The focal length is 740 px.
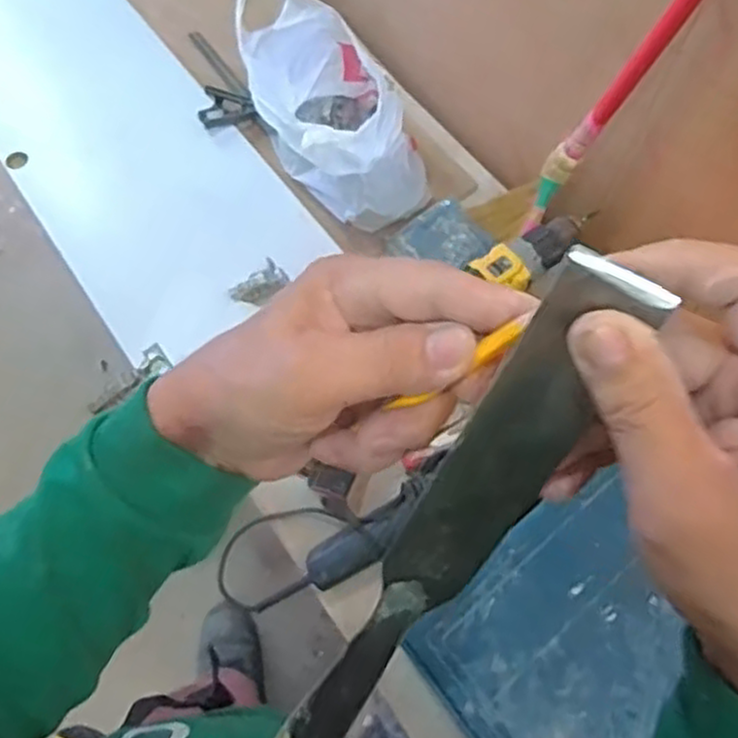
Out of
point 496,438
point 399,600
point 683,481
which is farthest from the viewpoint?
point 399,600

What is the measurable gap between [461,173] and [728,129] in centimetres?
48.8

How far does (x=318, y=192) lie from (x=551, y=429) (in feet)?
3.13

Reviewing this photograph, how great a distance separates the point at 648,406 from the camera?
0.23 m

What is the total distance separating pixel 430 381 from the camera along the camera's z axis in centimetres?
27.6

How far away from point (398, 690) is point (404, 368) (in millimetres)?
797

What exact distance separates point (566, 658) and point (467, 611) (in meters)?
0.12

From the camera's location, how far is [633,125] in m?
0.92

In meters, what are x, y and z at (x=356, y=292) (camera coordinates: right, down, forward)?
(-0.004, -0.032, 0.289)

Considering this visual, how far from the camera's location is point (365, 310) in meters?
0.29

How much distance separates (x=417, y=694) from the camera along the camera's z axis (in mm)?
958

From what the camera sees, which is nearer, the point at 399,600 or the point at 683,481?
the point at 683,481

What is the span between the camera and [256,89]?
109.0 centimetres

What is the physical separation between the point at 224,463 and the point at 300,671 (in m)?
1.26

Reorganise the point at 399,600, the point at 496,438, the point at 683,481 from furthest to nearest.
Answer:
the point at 399,600 → the point at 496,438 → the point at 683,481

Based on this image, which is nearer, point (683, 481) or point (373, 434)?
point (683, 481)

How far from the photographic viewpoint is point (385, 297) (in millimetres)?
284

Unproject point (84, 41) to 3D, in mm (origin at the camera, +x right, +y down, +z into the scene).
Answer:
(-583, -682, 1474)

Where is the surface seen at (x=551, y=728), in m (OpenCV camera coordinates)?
(0.195, 0.373, 0.820)

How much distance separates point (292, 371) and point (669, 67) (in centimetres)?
77.3

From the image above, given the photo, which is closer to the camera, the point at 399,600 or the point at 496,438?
the point at 496,438

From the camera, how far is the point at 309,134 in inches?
37.81

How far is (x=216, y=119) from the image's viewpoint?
47.86 inches
